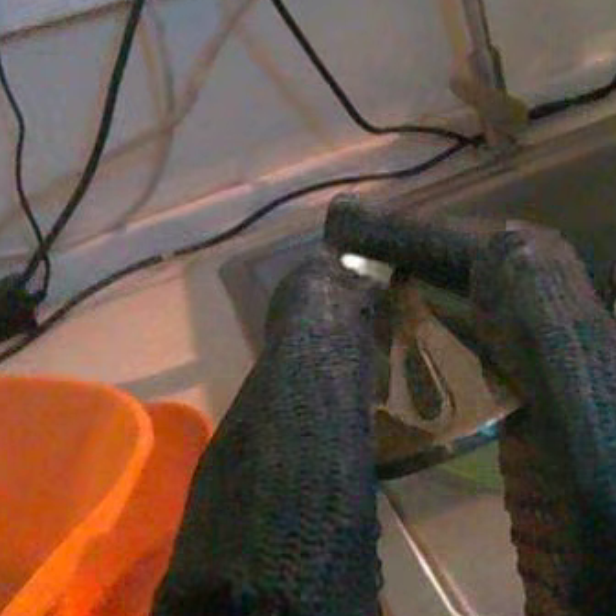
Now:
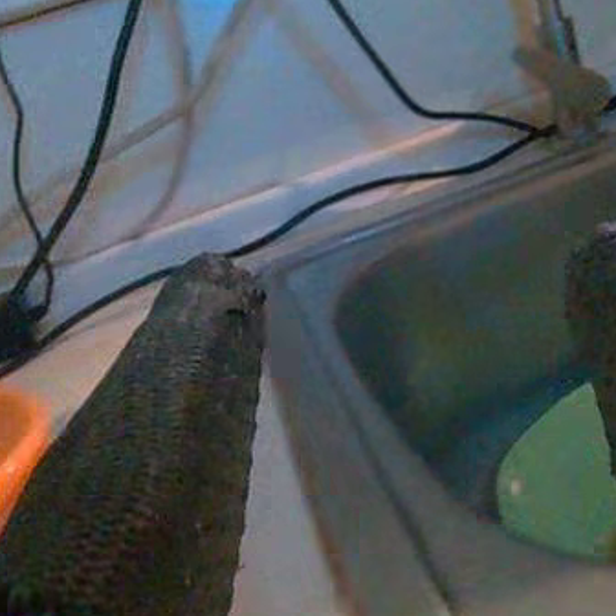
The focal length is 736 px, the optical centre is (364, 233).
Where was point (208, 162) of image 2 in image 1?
[183, 164]
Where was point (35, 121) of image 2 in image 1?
[33, 127]
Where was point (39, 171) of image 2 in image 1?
[38, 173]
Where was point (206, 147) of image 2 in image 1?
[182, 151]
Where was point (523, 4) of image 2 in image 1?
[458, 30]
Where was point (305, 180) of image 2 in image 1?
[266, 179]
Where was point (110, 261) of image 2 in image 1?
[97, 250]
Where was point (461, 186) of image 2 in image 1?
[402, 188]
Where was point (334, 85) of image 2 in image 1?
[295, 98]
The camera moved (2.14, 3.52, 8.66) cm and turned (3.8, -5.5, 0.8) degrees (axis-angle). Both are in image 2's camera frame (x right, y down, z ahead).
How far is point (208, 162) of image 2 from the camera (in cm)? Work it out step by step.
Match in image 1: (183, 164)
Lens distortion: small
With the camera's turn undone = (183, 164) rotated by (-3.8, 5.5, -0.8) degrees = (256, 216)
Parallax in y = 216 - 162 = 54 px
Pixels from centre = 216 - 233 = -17 px
Depth = (focal length * move down - pixels from centre * move ahead) / parallax = (736 * 3.52 - (-17) * 8.66) / 54 = (2590.72 - (-147.22)) / 54 = 2737.94 / 54 = 50.7 cm
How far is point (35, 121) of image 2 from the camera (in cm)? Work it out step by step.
Match in image 1: (33, 127)
Lens distortion: small
With the camera's turn undone = (33, 127) rotated by (-3.8, 5.5, -0.8) degrees = (116, 183)
Parallax in x = 116 - 35 = 81 px
Pixels from centre = 116 - 364 = -248 px
Depth = (focal length * move right - pixels from centre * move ahead) / parallax = (736 * 2.14 - (-248) * 8.66) / 81 = (1575.04 - (-2147.68)) / 81 = 3722.72 / 81 = 46.0 cm
